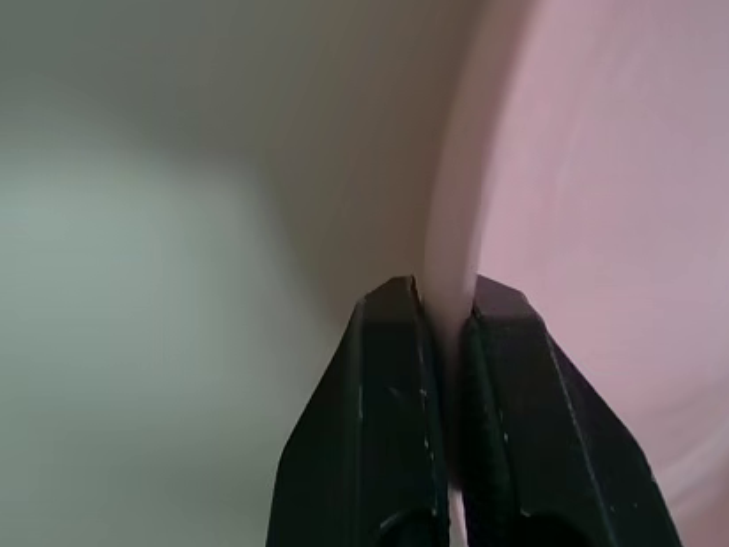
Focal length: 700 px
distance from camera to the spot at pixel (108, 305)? 4.0 in from the camera.
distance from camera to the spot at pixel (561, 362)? 3.0 in from the camera.
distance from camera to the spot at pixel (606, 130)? 4.5 in from the camera.
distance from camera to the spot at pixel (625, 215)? 4.9 in from the camera.
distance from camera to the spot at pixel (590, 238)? 4.8 in from the camera.
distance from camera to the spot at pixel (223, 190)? 4.0 in from the camera.
